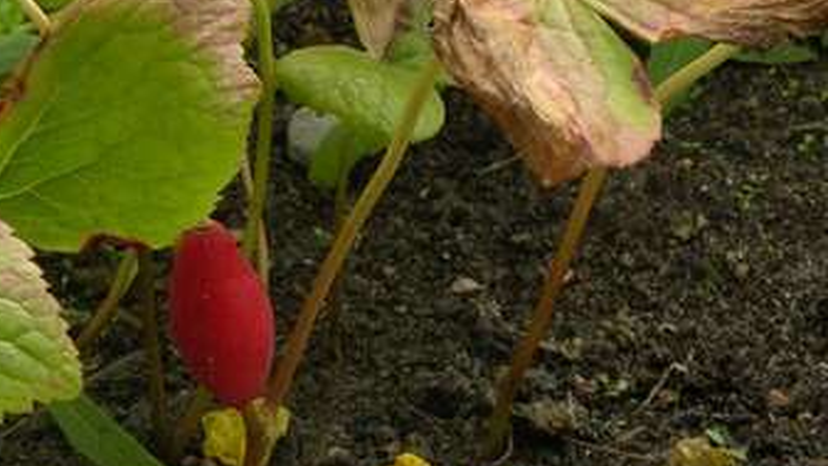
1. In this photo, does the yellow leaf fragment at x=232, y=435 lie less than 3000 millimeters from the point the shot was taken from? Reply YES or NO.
YES
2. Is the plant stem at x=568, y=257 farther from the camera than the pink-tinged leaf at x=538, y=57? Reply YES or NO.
YES
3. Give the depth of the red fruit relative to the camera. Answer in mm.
926 millimeters
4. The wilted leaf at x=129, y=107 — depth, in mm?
851 millimeters
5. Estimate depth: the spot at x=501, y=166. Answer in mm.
1214 millimeters
